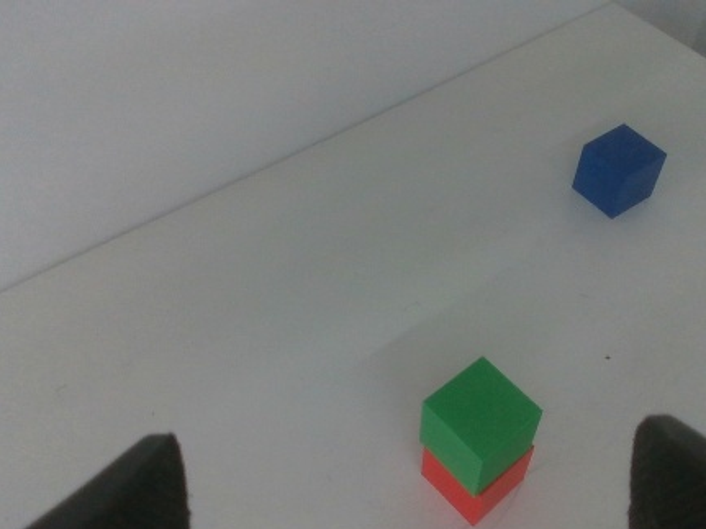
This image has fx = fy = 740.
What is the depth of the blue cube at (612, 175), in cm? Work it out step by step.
Actual size ≈ 6.9 cm
Opposite edges: (592, 202), (642, 137)
Apparent size = √((642 - 592)² + (202 - 137)²) = 82 px
Distance = focal length × actual size / apparent size = 740 × 6.9 / 82 = 62.3 cm
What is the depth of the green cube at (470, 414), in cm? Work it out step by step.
Actual size ≈ 6.1 cm
Opposite edges: (443, 386), (514, 461)
Apparent size = √((514 - 443)² + (461 - 386)²) = 103 px
Distance = focal length × actual size / apparent size = 740 × 6.1 / 103 = 43.8 cm
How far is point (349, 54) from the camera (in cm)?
65.6
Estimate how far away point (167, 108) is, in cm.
58.8
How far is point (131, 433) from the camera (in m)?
0.547
